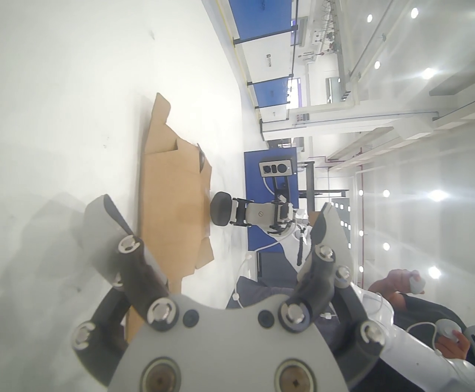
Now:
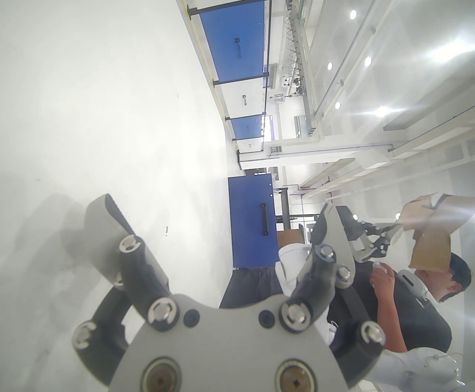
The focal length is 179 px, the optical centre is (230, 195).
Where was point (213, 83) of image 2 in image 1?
[234, 42]
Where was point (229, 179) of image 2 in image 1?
[245, 153]
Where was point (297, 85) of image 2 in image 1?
[330, 41]
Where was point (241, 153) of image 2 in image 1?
[264, 122]
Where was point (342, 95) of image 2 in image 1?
[383, 53]
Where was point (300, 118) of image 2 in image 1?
[332, 81]
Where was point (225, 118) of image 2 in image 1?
[246, 84]
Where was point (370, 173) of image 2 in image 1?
[410, 145]
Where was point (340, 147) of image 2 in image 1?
[377, 114]
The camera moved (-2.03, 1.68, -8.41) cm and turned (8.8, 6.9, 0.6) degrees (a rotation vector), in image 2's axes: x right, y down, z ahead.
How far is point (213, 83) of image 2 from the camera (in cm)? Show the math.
Same point in image 1: (234, 42)
Lens distortion: too large to triangulate
Estimated depth ≈ 357.7 cm
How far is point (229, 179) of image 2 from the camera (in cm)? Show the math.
Same point in image 1: (245, 153)
Lens distortion: small
Corrected for the turn = (245, 153) rotated by (-8.8, -6.9, -0.6) degrees = (223, 181)
Disparity in x = 223 − 229 = -6 px, too small to triangulate
Estimated depth ≈ 78.3 cm
